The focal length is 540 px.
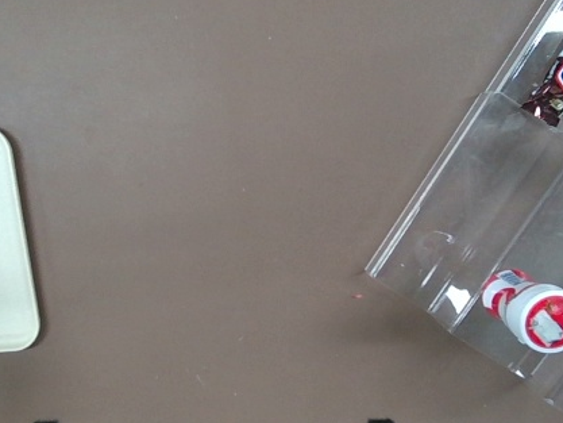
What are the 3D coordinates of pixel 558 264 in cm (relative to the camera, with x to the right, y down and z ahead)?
(29.4, 5.7, 59.0)

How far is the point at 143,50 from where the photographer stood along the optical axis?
0.571 metres

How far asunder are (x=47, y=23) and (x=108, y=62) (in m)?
0.075

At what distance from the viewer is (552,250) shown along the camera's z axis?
0.589m

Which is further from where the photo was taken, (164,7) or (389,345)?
(389,345)

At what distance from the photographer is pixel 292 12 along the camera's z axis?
22.27 inches

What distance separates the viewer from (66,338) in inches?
24.11

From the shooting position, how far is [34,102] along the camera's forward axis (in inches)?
22.84

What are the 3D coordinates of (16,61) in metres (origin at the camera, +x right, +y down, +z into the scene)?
(-0.286, -0.162, 0.575)

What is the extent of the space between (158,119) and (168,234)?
0.127 m

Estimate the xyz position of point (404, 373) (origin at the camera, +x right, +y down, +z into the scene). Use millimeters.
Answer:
(140, 186, 614)

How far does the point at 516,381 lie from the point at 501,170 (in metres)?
0.239

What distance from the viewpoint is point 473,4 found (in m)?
0.563

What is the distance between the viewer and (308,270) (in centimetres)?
60.0

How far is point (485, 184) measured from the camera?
0.583m

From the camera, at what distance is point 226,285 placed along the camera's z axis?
603 millimetres

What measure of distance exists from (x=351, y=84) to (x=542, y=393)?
40.1 cm

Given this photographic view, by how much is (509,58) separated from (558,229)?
185 mm

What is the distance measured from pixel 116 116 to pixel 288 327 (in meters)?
0.302
